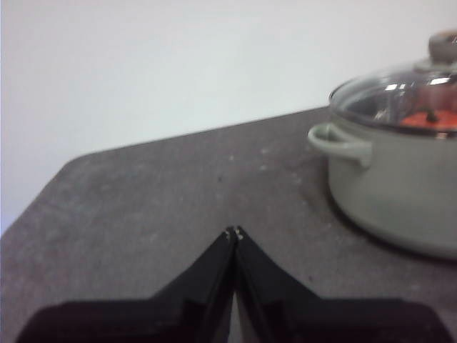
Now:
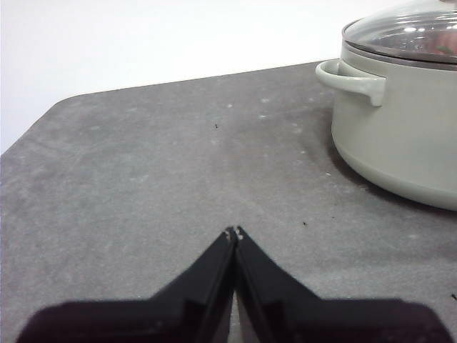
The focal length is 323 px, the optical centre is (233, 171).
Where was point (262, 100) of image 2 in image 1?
[262, 151]
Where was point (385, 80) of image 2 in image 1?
[371, 144]
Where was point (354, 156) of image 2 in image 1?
[352, 210]
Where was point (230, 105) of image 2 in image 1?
[232, 157]
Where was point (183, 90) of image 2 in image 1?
[186, 144]
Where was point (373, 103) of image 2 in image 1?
[362, 165]
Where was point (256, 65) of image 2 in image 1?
[254, 115]
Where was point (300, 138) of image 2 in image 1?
[300, 188]
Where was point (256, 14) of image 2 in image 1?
[251, 71]
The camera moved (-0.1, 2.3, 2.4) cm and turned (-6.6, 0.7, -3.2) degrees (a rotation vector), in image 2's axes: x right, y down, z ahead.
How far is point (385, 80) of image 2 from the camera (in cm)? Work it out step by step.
In image 1: (371, 144)
Lens distortion: small
Corrected for the turn = (371, 144) rotated by (6.6, -0.7, 3.2) degrees = (371, 114)
Disparity in y = 114 - 80 = 34 px
Pixels from centre = 114 - 171 = -57 px
Depth = (focal length · move down - pixels from centre · move ahead) / disparity = (323 · 2.3 - (-57) · 2.4) / 34 = (742.9 - (-136.8)) / 34 = 879.7 / 34 = 25.9 cm
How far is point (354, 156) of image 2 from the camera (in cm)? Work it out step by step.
In image 1: (352, 210)
Lens distortion: small
Corrected for the turn = (352, 210) rotated by (6.6, -0.7, 3.2) degrees = (345, 179)
Disparity in y = 179 - 156 = 23 px
Pixels from centre = 179 - 171 = 8 px
Depth = (focal length · move down - pixels from centre · move ahead) / disparity = (323 · 2.3 - 8 · 2.4) / 23 = (742.9 - 19.2) / 23 = 723.7 / 23 = 31.5 cm
